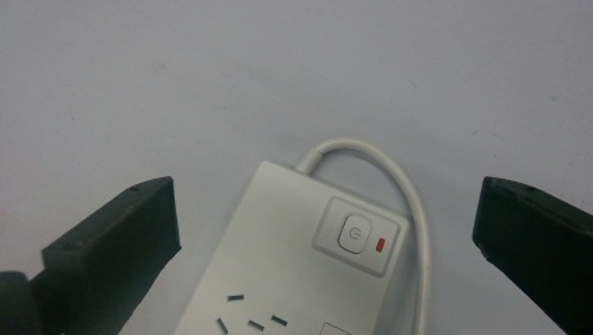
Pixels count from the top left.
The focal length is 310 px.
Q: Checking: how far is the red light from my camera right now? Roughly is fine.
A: ~150 millimetres
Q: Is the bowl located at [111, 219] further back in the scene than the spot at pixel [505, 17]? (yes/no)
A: bowl not visible
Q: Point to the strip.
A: [280, 265]
